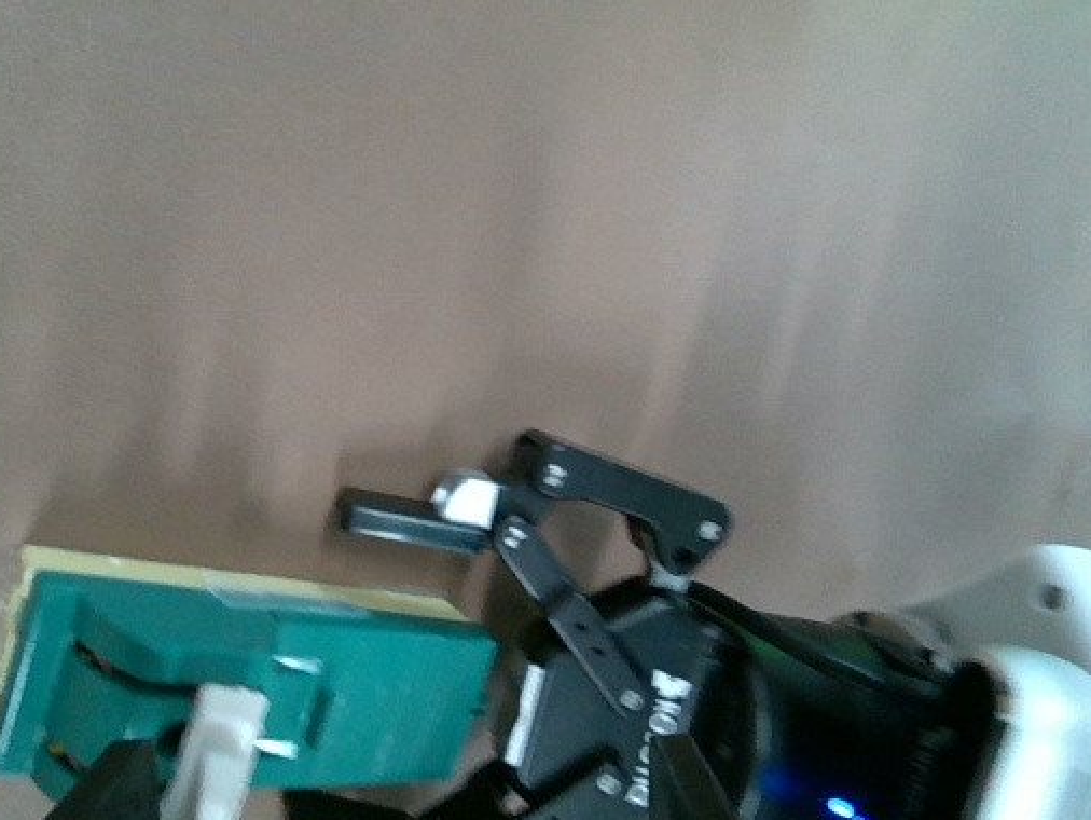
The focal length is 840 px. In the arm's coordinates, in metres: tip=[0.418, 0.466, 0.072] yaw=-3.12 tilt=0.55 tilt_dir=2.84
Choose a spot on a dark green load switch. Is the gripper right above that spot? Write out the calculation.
Dark green load switch: at (380, 685)
Spot straight below the gripper: (319, 651)
Offset right in the picture ≈ 0.016 m
Offset up in the picture ≈ -0.014 m
Picture right, in the arm's axes = (cos(yaw), sin(yaw)) = (cos(-3.12), sin(-3.12)) = (-1.000, -0.022)
Picture up, in the arm's axes = (-sin(yaw), cos(yaw)) = (0.022, -1.000)
Move = offset right · picture right + offset up · picture up = 0.016 · (-1.000, -0.022) + (-0.014) · (0.022, -1.000) = (-0.016, 0.014) m
New position = tip + move = (0.418, 0.466) + (-0.016, 0.014) = (0.402, 0.480) m
Length of the move = √((-0.016)² + 0.014²) = 0.021 m
Lined up (within 0.02 m)? 0.021 ≥ 0.02, so no
